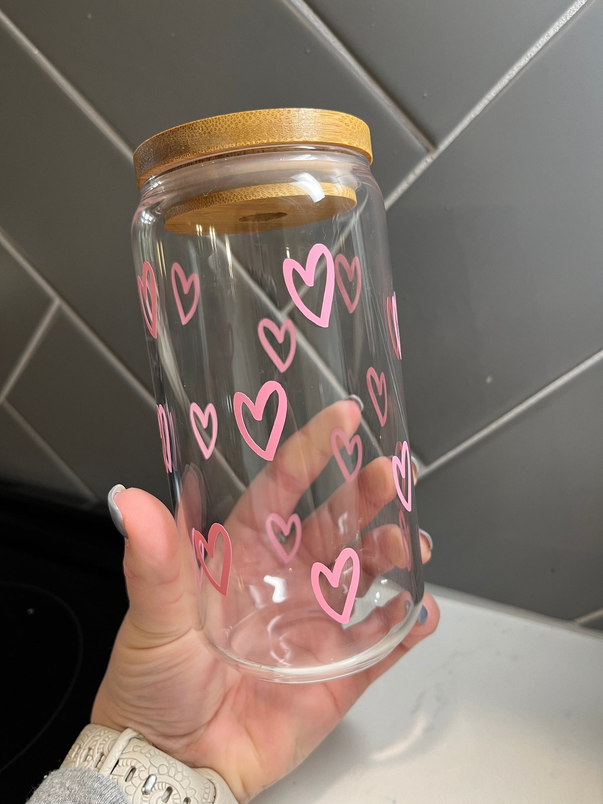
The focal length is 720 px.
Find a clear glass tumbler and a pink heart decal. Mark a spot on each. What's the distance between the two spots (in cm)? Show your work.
Clear glass tumbler: at (281, 386), depth ~ 20.2 cm
Pink heart decal: at (310, 282), depth ~ 19.2 cm
Offset in the image plane ~ 2.9 cm
Depth offset = 20.2 - 19.2 = 1.0 cm
Total distance = sqrt(offset in the image plane**2 + depth offset**2) = sqrt(2.9**2 + 1.0**2) = 3.1 cm
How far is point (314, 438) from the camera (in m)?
0.21
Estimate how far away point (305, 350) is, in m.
0.21
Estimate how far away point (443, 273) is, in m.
0.24
